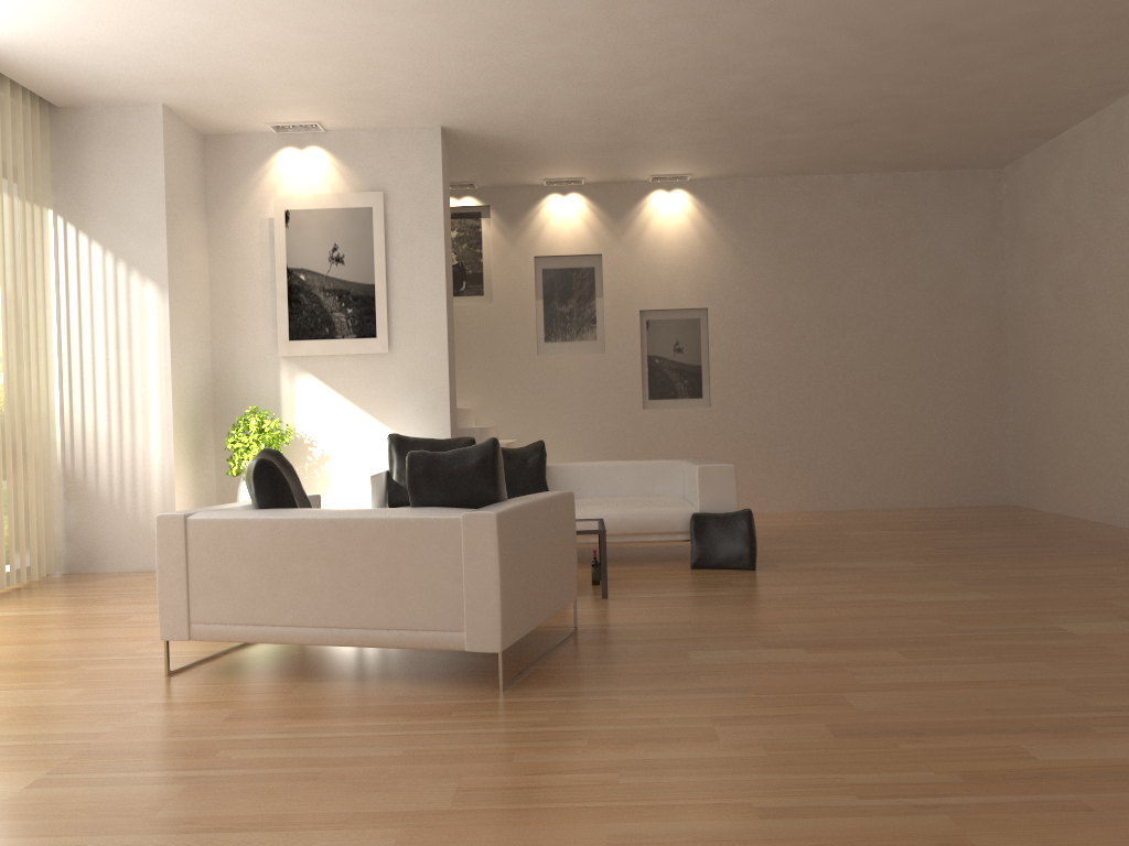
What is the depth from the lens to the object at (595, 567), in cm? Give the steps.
Edge pixels: (595, 549), (596, 585)
Real size across the view ≈ 24.1 cm
Apparent size = √((596 − 595)² + (585 − 549)²) = 36 px
Focal length ≈ 980 px
Distance = focal length × real size / apparent size = 980 × 24.1 / 36 = 656.1 cm
